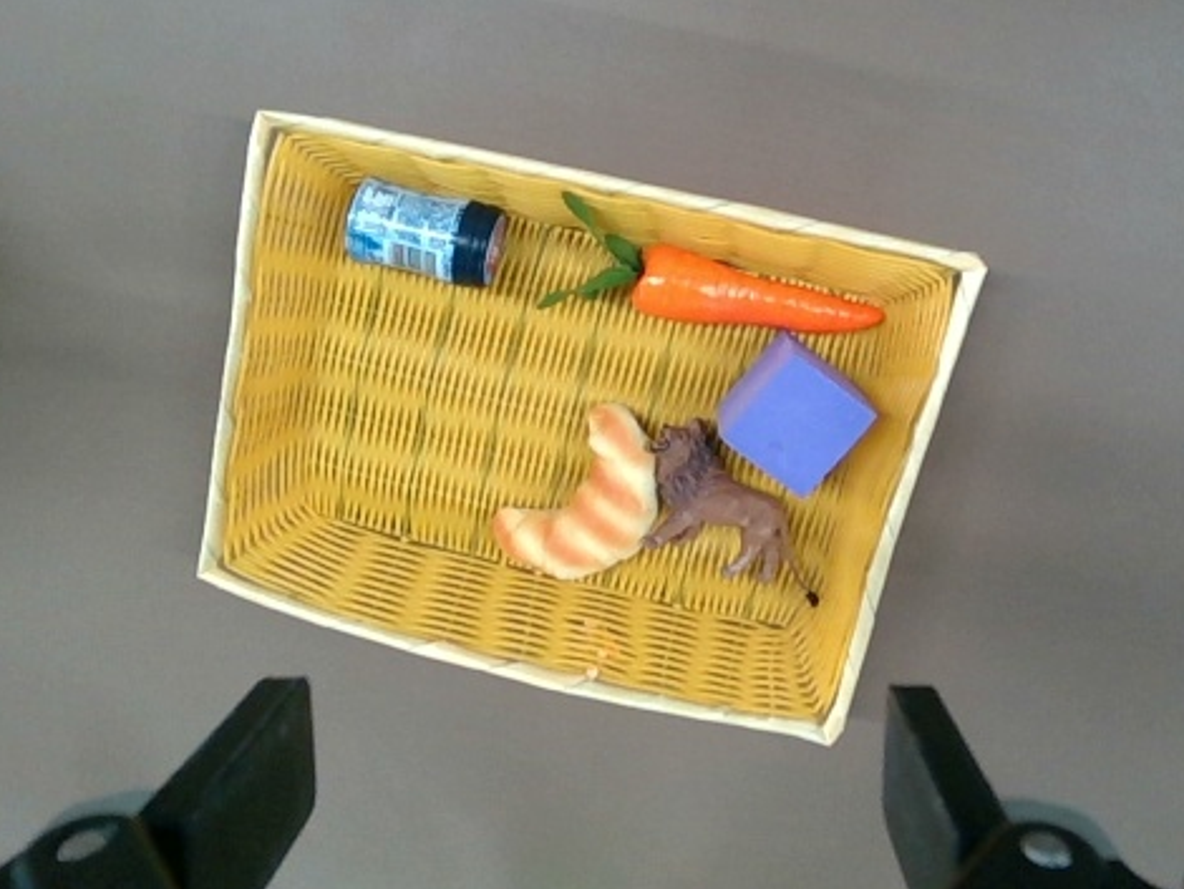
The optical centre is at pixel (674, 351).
Along the camera axes (x right, y down, z forward), how far is the brown animal toy from the camera in each direction? Give signed values in inches. (0.6, 3.3, 22.7)
